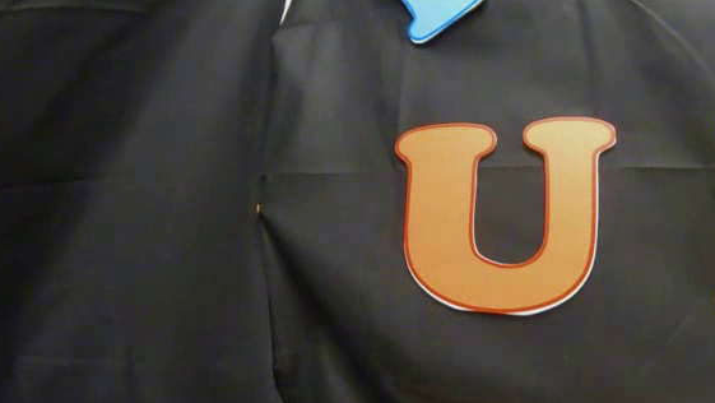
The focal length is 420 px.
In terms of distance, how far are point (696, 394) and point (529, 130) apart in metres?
0.46

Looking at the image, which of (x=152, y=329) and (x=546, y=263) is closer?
(x=546, y=263)

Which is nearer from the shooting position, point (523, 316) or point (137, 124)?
point (523, 316)

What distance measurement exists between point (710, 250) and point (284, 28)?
86.5cm

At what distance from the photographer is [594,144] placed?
44.9cm

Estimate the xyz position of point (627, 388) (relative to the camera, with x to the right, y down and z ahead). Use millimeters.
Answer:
(327, 257, 364)

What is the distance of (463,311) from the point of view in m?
0.51

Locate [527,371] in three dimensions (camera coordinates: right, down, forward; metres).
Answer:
(0.213, 0.248, 0.443)

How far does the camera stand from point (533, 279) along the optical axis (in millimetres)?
469

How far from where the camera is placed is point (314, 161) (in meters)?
0.69

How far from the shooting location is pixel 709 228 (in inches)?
13.27

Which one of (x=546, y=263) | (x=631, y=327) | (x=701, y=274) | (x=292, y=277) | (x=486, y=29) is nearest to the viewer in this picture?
(x=701, y=274)

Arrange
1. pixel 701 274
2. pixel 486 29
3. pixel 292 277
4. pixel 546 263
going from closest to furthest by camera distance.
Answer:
pixel 701 274, pixel 546 263, pixel 486 29, pixel 292 277

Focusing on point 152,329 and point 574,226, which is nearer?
point 574,226

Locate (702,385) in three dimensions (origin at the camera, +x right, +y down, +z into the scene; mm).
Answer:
(412, 244, 305)

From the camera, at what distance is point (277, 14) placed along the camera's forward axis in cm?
78.3

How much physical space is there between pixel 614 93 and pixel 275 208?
0.57 metres

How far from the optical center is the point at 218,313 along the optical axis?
66.0 centimetres

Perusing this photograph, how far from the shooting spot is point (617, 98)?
433mm

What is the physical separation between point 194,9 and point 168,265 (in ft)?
1.79

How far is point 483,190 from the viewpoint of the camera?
54.0 centimetres

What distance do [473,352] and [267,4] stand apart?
85.0 cm

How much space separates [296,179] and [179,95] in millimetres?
286
